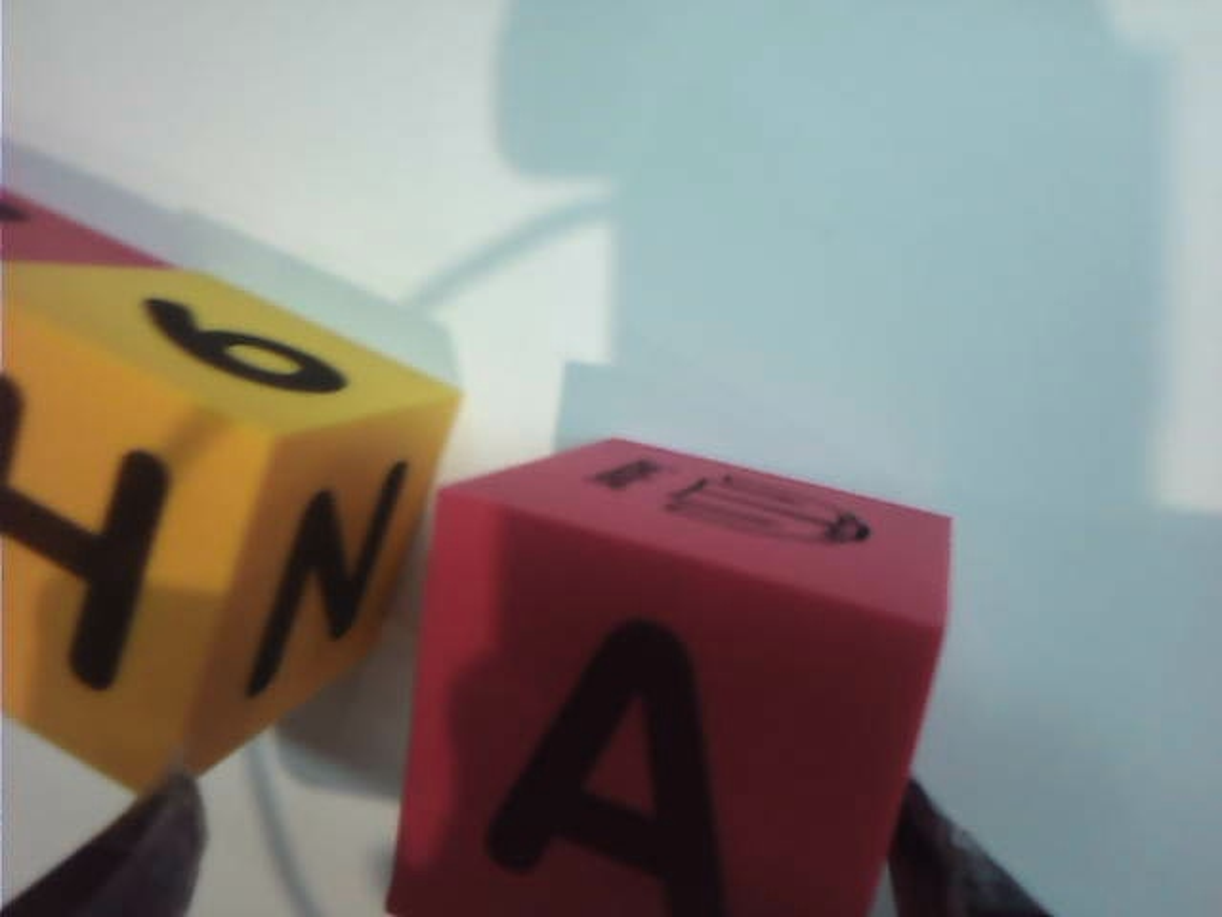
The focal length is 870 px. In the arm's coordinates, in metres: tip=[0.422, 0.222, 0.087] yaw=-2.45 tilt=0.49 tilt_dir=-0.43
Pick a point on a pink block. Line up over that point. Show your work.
Pink block: at (35, 234)
Where the gripper would land: (540, 793)
Error right in the image ≈ -0.087 m
Error up in the image ≈ 0.064 m
Image right, in the arm's axes = (cos(yaw), sin(yaw)) = (cos(-2.45), sin(-2.45)) = (-0.770, -0.638)
Image up, in the arm's axes = (-sin(yaw), cos(yaw)) = (0.638, -0.770)
Move = error right × image right + error up × image up = -0.087 × (-0.770, -0.638) + 0.064 × (0.638, -0.770) = (0.108, 0.006) m
New position = tip + move = (0.422, 0.222) + (0.108, 0.006) = (0.530, 0.228) m
Length of the move = √(0.108² + 0.006²) = 0.108 m
Lined up before moving (within 0.02 m)? 0.108 ≥ 0.02, so no
